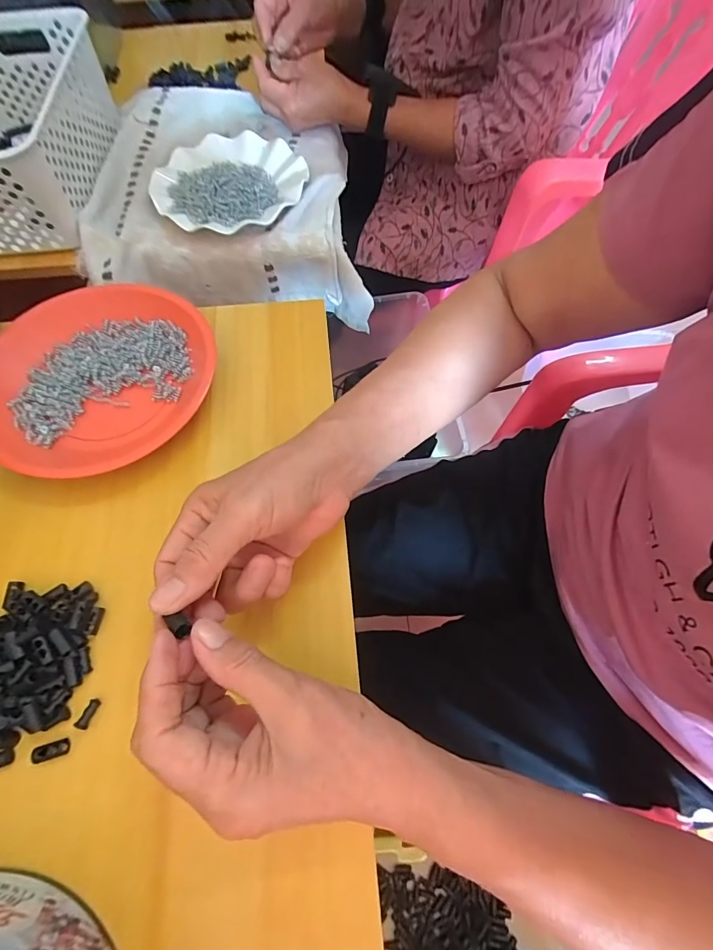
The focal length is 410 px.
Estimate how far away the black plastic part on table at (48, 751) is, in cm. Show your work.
Edges: (30, 758), (71, 744)
True size ≈ 2.6 cm
Size in pixels = √((71 - 30)² + (758 - 744)²) = 43 px
Distance = focal length · true size / size in pixels = 410 · 2.6 / 43 = 24.8 cm
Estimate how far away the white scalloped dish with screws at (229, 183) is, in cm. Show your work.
Edges: (148, 190), (309, 177)
True size ≈ 20.3 cm
Size in pixels = √((309 - 148)² + (190 - 177)²) = 162 px
Distance = focal length · true size / size in pixels = 410 · 20.3 / 162 = 51.4 cm
